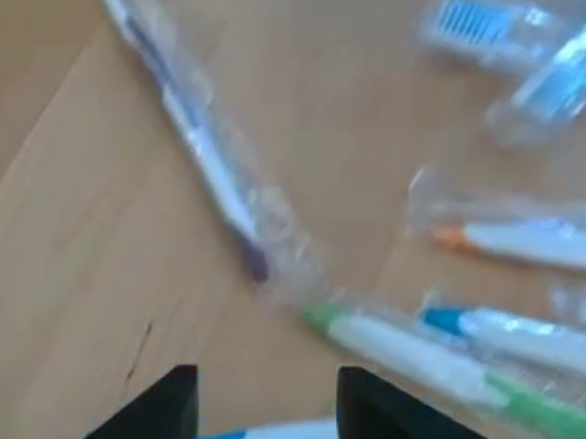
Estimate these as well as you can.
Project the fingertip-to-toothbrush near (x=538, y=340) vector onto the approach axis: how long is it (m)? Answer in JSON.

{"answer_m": 0.081}

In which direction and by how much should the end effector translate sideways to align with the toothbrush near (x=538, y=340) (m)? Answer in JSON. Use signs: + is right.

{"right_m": 0.099}

